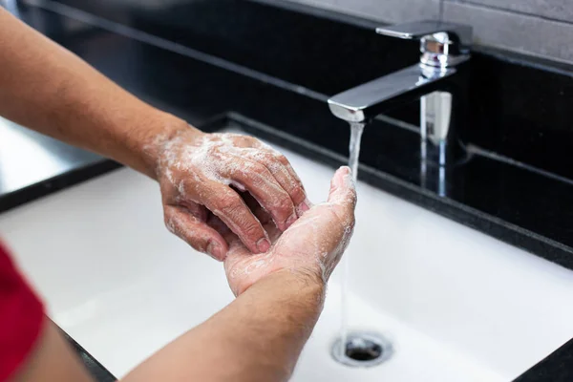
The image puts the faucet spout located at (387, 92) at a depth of 41 inches.
